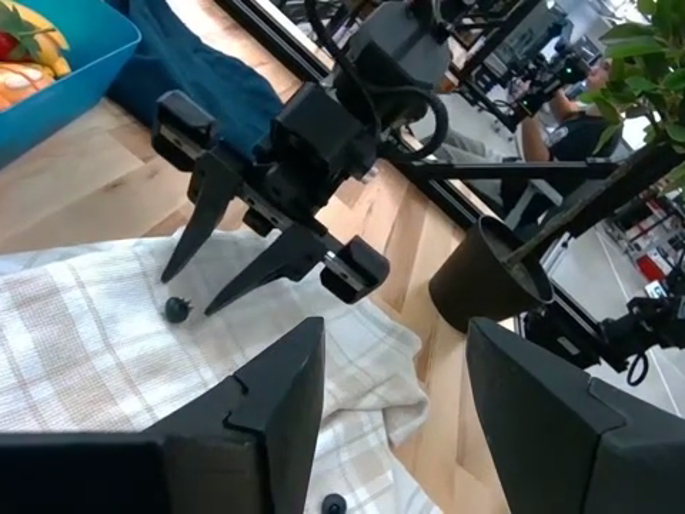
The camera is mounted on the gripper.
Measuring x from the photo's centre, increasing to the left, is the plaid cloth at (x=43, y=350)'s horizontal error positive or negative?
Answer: positive
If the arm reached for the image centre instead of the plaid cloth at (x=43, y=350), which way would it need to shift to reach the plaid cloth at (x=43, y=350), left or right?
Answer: left
